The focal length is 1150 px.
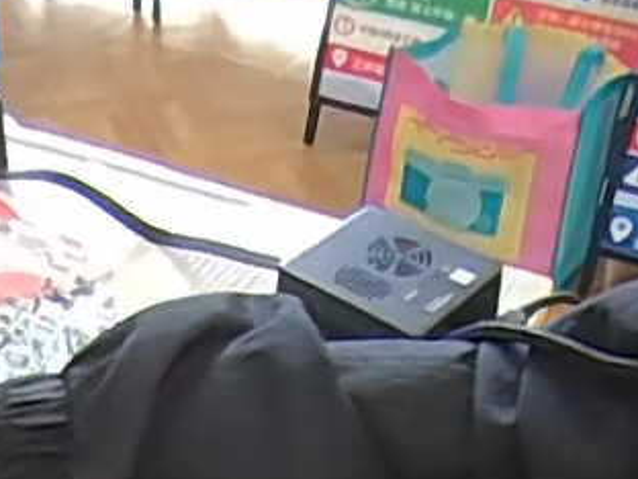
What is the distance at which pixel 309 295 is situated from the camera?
50.3cm

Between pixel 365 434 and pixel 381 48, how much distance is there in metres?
1.824

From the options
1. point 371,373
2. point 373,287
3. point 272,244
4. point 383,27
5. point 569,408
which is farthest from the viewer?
point 383,27

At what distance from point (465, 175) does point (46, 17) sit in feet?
4.071

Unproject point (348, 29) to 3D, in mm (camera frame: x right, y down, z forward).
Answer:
(53, -374, 2088)

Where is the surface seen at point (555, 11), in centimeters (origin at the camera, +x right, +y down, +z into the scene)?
(41.4, -39.9, 205.4)

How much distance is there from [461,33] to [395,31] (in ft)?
0.378

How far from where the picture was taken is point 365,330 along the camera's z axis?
491 mm

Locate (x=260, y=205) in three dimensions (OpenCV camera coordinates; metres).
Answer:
(-0.032, -0.018, 0.635)

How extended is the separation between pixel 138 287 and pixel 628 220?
1380 millimetres

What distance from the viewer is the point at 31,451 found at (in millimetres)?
298

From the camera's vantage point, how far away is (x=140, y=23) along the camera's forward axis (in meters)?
2.572

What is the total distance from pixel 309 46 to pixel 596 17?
671 mm

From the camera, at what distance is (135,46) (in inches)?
99.16

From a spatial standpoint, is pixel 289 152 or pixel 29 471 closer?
pixel 29 471

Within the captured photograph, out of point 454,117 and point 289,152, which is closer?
point 454,117

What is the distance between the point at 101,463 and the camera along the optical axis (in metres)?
0.298

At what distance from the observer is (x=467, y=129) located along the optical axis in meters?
1.704

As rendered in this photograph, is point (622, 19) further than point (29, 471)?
Yes

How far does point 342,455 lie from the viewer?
29.9cm

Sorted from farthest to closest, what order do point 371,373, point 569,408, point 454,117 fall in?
point 454,117, point 371,373, point 569,408

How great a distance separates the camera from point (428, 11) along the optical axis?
2078 millimetres

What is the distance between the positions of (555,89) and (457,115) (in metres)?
0.542
